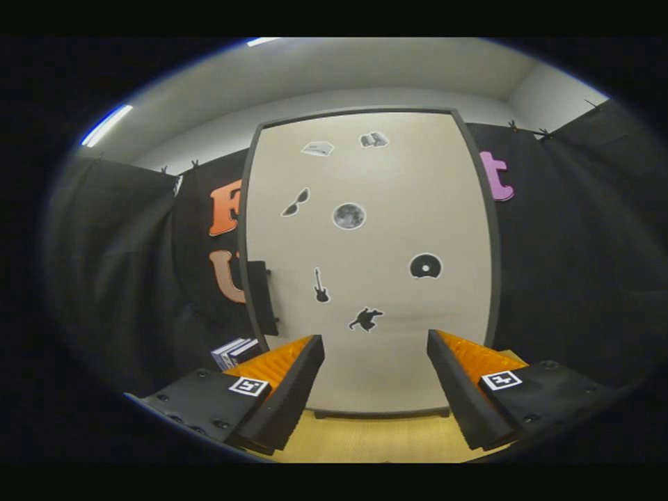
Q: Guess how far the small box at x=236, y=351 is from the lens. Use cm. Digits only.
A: 59.4
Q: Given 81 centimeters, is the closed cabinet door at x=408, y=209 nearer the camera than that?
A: yep
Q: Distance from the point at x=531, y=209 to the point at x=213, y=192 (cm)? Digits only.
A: 153.5
